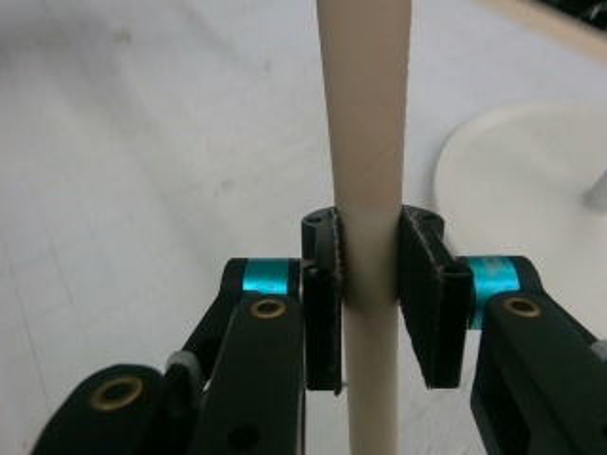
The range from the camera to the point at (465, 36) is 39 centimetres.
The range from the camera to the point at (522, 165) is 26 centimetres.
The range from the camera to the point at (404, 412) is 19 centimetres.
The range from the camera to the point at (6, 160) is 31 centimetres.
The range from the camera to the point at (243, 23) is 42 centimetres.
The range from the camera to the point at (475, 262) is 8 centimetres.
